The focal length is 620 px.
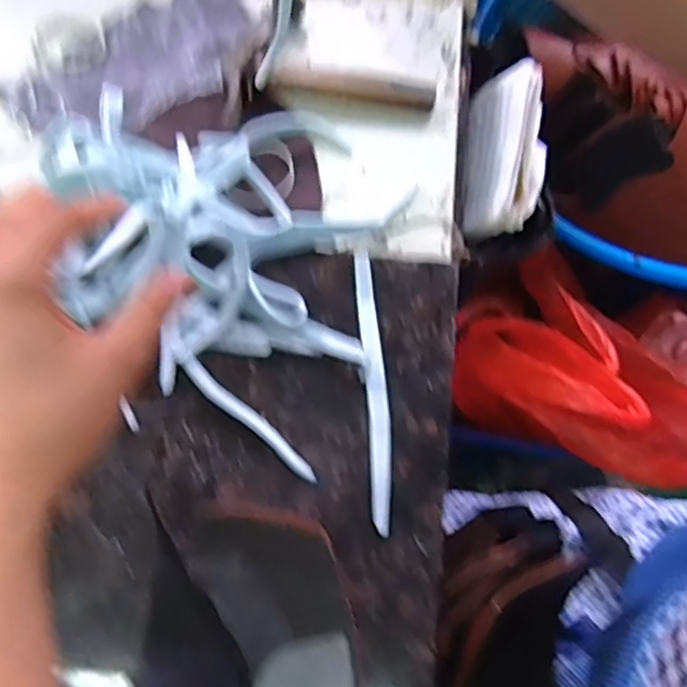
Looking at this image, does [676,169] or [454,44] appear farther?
[676,169]

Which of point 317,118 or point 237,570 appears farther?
point 317,118

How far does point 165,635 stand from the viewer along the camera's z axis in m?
0.335

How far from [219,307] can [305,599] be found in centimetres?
18.6

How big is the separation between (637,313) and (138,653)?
647mm

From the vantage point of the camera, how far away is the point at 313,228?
41.6 cm

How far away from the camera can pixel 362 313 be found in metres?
0.400

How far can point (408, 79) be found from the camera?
1.586 ft

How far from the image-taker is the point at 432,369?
15.32 inches

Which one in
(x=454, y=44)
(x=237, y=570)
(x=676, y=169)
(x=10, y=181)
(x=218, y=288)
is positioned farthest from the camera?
(x=676, y=169)

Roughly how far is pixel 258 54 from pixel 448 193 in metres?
0.179

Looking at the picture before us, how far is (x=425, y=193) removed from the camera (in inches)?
17.90

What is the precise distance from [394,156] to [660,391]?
0.412 m

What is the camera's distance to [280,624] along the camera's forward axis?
30.6cm

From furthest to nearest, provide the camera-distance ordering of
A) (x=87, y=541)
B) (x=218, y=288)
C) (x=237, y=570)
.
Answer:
1. (x=218, y=288)
2. (x=87, y=541)
3. (x=237, y=570)

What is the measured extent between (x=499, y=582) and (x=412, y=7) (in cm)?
44.7

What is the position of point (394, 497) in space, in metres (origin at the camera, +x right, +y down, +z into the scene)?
(0.030, 0.089, 0.359)

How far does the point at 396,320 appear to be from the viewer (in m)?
0.398

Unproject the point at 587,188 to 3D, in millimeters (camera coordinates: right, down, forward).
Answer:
(266, -169, 676)

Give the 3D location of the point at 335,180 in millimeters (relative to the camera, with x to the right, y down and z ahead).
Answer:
(-6, -121, 462)

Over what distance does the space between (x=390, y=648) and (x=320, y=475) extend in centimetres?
9.9

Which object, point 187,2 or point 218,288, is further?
point 187,2

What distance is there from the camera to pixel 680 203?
67.1 cm
